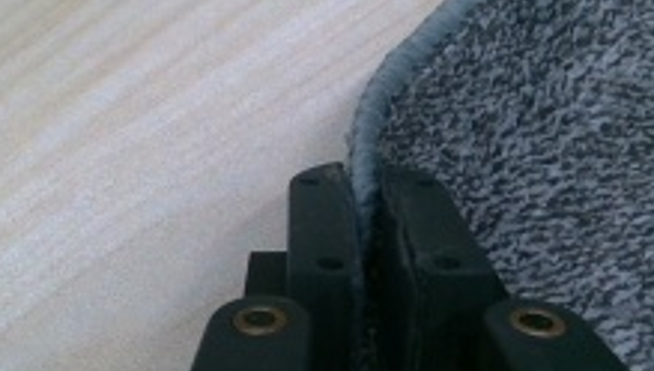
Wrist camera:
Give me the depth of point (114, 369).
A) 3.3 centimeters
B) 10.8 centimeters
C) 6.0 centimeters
B) 10.8 centimeters
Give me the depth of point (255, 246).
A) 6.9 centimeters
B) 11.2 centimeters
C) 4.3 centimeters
B) 11.2 centimeters
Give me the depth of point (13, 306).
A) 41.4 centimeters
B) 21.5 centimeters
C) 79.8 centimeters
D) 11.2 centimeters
D) 11.2 centimeters
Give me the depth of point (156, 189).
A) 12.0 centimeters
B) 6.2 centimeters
A) 12.0 centimeters
